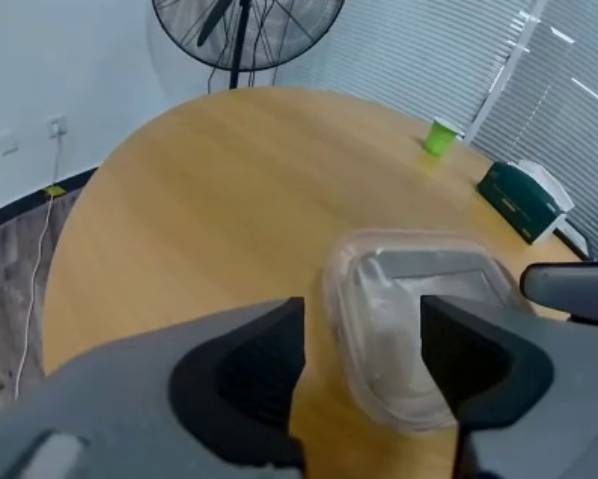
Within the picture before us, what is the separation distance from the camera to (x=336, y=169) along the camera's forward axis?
0.288 m

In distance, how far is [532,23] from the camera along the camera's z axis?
265 millimetres

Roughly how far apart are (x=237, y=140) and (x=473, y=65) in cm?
84.7

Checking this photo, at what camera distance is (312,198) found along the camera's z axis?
0.791 feet

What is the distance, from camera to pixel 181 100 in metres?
1.100

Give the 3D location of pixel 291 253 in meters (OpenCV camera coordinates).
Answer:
(-0.006, 0.012, 0.191)

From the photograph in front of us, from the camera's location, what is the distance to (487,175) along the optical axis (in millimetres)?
323

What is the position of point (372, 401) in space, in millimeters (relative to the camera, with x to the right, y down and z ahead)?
(36, 95, 117)

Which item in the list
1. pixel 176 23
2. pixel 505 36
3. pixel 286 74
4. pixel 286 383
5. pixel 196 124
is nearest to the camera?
pixel 286 383

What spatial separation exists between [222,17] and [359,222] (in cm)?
95.9

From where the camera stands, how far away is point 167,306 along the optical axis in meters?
0.146

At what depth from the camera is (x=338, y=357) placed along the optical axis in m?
0.144

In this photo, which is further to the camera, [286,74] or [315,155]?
[286,74]

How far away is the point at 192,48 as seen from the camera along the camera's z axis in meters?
0.693

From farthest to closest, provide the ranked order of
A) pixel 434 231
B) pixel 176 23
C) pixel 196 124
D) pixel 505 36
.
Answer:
pixel 176 23, pixel 505 36, pixel 196 124, pixel 434 231

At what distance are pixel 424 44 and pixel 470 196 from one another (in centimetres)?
70.1

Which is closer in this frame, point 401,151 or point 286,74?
point 401,151

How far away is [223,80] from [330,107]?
89.4 centimetres

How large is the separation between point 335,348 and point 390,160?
315 millimetres

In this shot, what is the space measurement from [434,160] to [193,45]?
3.155 ft

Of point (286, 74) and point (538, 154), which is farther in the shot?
point (286, 74)

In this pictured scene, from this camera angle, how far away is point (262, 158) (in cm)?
26.9

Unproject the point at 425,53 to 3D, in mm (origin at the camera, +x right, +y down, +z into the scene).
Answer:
(442, -688, 576)
